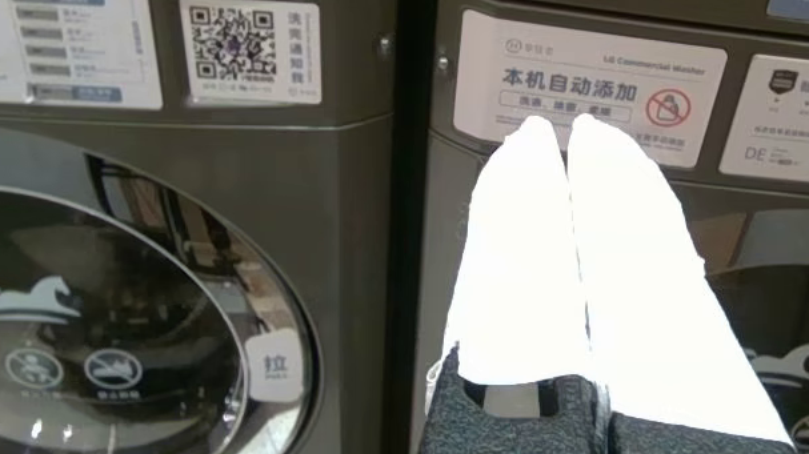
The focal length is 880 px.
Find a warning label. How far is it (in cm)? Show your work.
Pixel: (589, 85)
Edge pixels: (453, 71), (713, 112)
Apparent size = sqrt((713 - 453)^2 + (112 - 71)^2) = 263 px
True size ≈ 19.5 cm
Depth = focal length * true size / apparent size = 880 * 19.5 / 263 = 65.2 cm
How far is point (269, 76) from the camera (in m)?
0.663
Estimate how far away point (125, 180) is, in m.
0.718
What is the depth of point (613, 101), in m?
0.650
